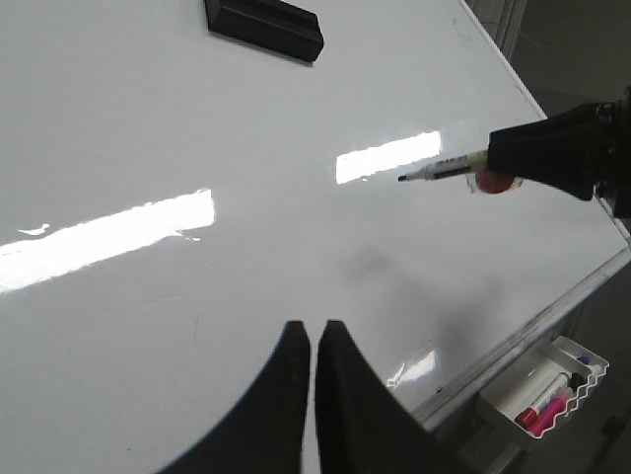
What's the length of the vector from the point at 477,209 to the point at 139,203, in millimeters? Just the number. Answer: 383
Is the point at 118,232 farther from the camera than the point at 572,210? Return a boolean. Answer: False
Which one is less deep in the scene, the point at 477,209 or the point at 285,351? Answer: point at 285,351
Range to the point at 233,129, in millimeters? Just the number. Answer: 415
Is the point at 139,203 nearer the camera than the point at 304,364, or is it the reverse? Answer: point at 304,364
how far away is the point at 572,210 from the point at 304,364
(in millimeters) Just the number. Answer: 702
